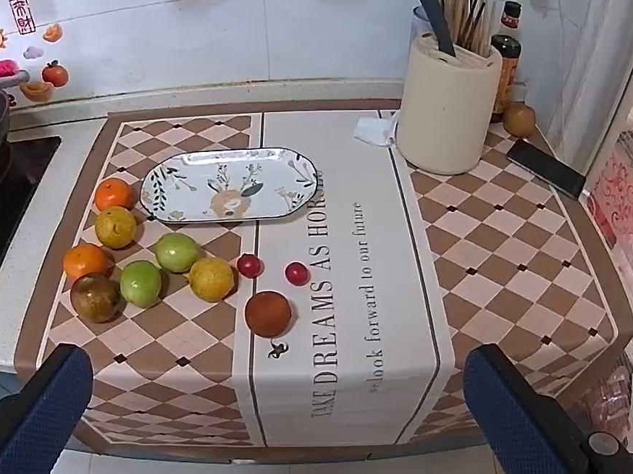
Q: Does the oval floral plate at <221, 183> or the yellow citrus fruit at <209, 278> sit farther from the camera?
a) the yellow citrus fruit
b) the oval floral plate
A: b
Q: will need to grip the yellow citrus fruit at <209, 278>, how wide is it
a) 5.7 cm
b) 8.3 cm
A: a
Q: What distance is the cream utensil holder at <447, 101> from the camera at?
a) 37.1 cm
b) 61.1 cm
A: b
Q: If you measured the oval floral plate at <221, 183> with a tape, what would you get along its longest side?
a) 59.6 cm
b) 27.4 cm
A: b
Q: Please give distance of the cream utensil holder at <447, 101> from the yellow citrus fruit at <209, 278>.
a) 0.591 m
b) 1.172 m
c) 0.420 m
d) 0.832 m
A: c
